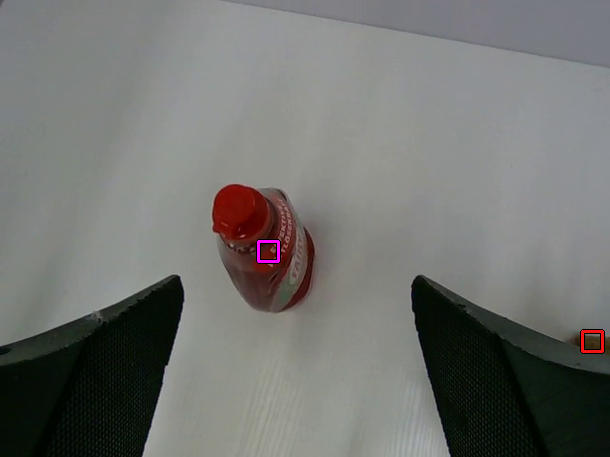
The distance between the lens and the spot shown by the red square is 12.1 in.
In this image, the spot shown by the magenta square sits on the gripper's left.
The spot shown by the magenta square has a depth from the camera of 8.4 in.
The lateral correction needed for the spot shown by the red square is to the right.
